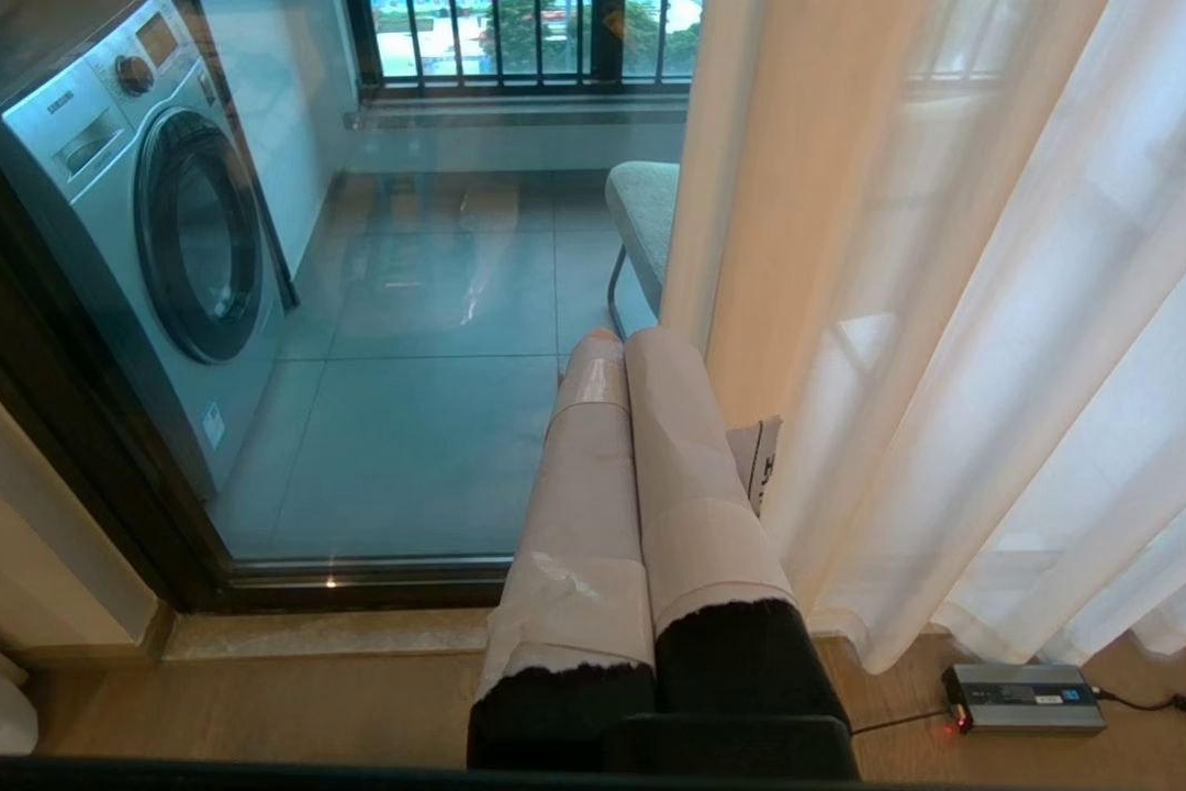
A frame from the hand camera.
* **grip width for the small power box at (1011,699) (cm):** 10.7
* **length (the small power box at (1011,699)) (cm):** 23.4
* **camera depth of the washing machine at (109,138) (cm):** 71.1
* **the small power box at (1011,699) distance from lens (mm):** 1183
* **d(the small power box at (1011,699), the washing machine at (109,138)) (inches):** 59.1
